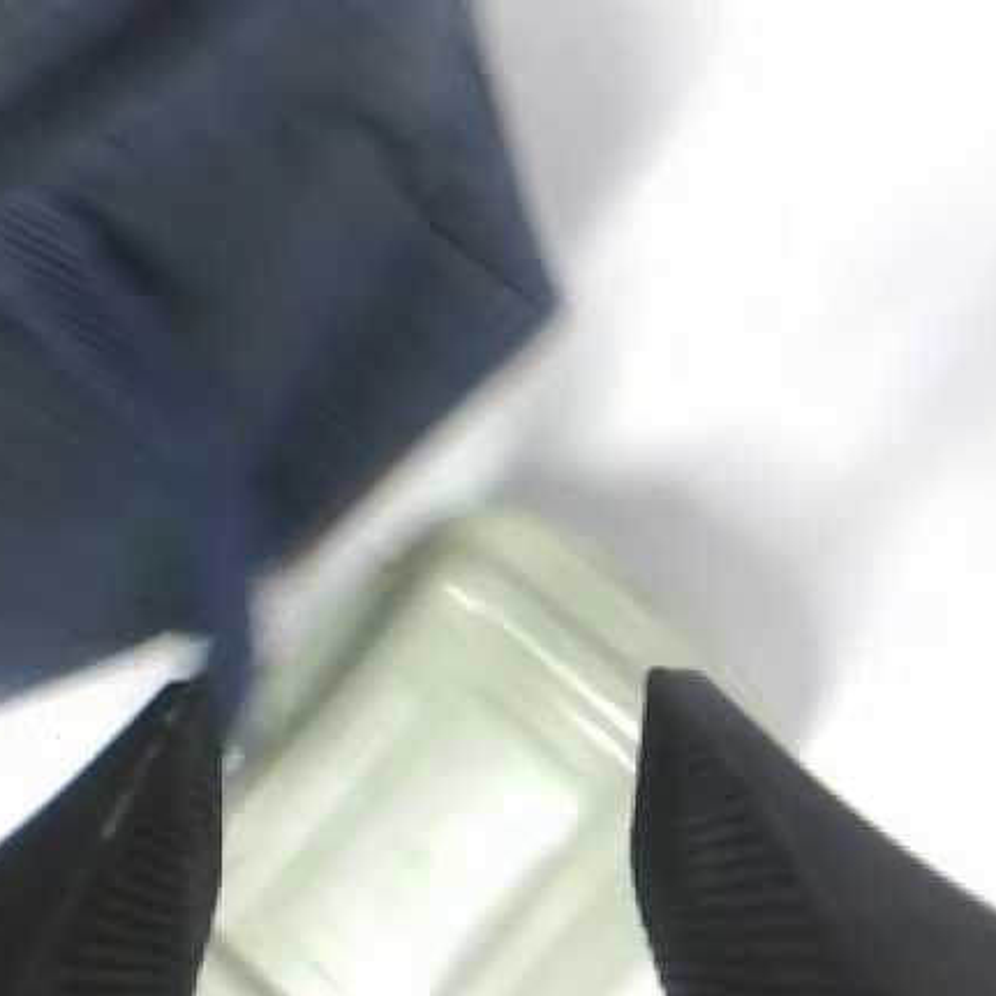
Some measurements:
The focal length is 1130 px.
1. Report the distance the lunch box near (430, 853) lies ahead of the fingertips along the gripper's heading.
around 0.097 m
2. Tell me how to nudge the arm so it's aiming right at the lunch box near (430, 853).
right: 0.003 m and down: 0.099 m
